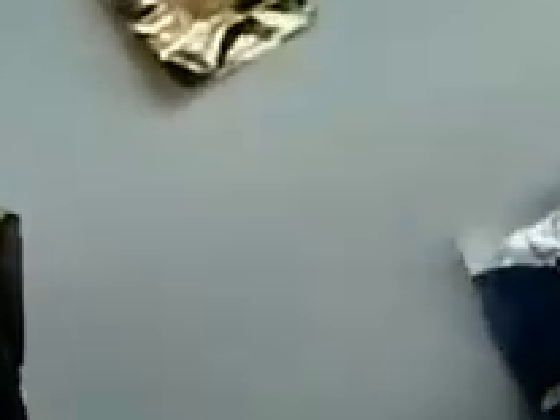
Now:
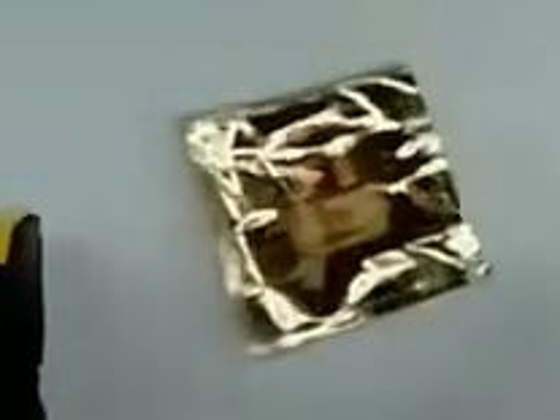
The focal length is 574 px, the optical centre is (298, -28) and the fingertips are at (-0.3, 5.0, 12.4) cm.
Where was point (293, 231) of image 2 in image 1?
[174, 16]
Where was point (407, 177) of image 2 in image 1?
out of view
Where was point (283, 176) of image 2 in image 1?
out of view
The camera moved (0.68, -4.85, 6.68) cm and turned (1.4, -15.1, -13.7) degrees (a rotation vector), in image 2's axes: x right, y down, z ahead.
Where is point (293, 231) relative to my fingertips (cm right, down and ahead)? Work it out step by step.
In image 1: (174, 16)
Lens distortion: too large to triangulate
Estimated depth ≈ 13.2 cm
Right of the camera ≈ -0.1 cm
Down from the camera ≈ 6.4 cm
From the fingertips = (right, down, depth) - fingertips = (-0.1, 6.4, 13.2) - (-0.3, 5.0, 12.4) = (0.2, 1.4, 0.8) cm
Is that point where the fingertips would close? maybe
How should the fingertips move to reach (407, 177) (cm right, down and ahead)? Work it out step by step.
In image 1: out of view, so can't triangulate
Estimated depth ≈ 14.3 cm
Right of the camera ≈ 2.9 cm
Down from the camera ≈ 5.4 cm
From the fingertips = (right, down, depth) - fingertips = (2.9, 5.4, 14.3) - (-0.3, 5.0, 12.4) = (3.2, 0.4, 1.9) cm
Is that point where the fingertips would close? no
